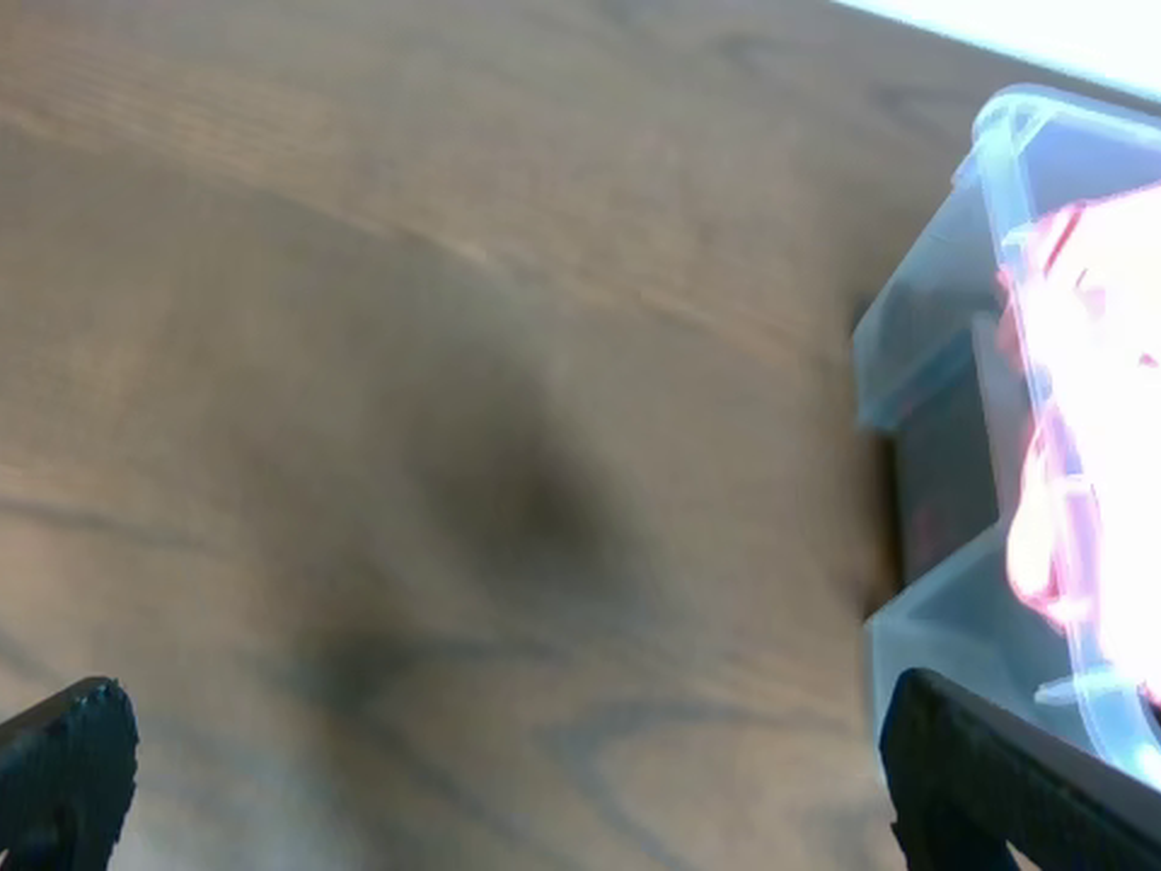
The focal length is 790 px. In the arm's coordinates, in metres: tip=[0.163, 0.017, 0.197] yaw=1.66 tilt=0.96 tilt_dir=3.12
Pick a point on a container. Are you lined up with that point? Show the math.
Container: pixel (922, 364)
Going straight down, the gripper lands at: (389, 812)
Gap right in the image ≈ 0.212 m
Gap up in the image ≈ 0.175 m
Image right, in the arm's axes = (cos(yaw), sin(yaw)) = (cos(1.66), sin(1.66)) = (-0.089, 0.996)
Image up, in the arm's axes = (-sin(yaw), cos(yaw)) = (-0.996, -0.089)
Move = gap right × image right + gap up × image up = 0.212 × (-0.089, 0.996) + 0.175 × (-0.996, -0.089) = (-0.193, 0.196) m
Goal = tip + move = (0.163, 0.017) + (-0.193, 0.196) = (-0.030, 0.213) m
Distance to move = √((-0.193)² + 0.196²) = 0.275 m
Lined up (within 0.02 m)? 0.275 ≥ 0.02, so no
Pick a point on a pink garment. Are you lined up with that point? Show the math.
Pink garment: pixel (1140, 436)
Going straight down, the gripper lands at: (389, 812)
Gap right in the image ≈ 0.221 m
Gap up in the image ≈ 0.105 m
Image right, in the arm's axes = (cos(yaw), sin(yaw)) = (cos(1.66), sin(1.66)) = (-0.089, 0.996)
Image up, in the arm's axes = (-sin(yaw), cos(yaw)) = (-0.996, -0.089)
Move = gap right × image right + gap up × image up = 0.221 × (-0.089, 0.996) + 0.105 × (-0.996, -0.089) = (-0.124, 0.211) m
Goal = tip + move = (0.163, 0.017) + (-0.124, 0.211) = (0.039, 0.228) m
Distance to move = √((-0.124)² + 0.211²) = 0.245 m
Lined up (within 0.02 m)? 0.245 ≥ 0.02, so no
